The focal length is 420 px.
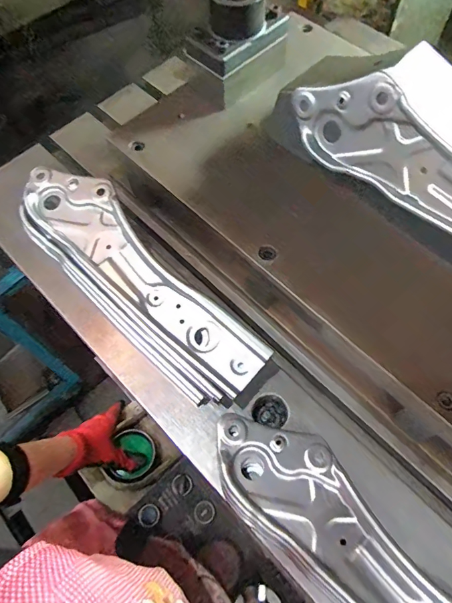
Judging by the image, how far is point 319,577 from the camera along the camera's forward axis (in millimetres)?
437

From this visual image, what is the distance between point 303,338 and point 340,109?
0.280 m

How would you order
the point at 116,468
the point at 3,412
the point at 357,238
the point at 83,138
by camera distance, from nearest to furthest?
1. the point at 357,238
2. the point at 116,468
3. the point at 83,138
4. the point at 3,412

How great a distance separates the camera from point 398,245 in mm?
513

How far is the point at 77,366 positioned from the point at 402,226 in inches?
48.45

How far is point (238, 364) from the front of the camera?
20.68 inches

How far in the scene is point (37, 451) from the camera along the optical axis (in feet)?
1.697

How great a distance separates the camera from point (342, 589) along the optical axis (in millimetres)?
433

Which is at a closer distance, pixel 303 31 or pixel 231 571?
pixel 231 571

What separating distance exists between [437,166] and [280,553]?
0.445m

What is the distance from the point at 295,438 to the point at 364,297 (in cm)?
19.2

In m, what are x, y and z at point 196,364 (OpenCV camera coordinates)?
(-0.036, 0.078, 0.526)

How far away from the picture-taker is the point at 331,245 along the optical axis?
1.770 feet

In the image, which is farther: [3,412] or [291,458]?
[3,412]

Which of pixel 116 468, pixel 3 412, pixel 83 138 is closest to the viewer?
pixel 116 468

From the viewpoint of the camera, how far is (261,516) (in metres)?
0.455

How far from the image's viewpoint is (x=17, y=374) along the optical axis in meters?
1.368

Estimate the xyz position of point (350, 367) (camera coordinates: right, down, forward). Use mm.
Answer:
(157, 84, 538)

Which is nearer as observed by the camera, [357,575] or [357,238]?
[357,575]

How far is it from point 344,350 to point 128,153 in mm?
393

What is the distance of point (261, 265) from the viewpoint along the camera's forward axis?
0.508 metres

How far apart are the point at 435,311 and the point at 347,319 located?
100mm

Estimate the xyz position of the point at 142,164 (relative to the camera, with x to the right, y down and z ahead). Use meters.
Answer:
(-0.115, -0.188, 0.583)
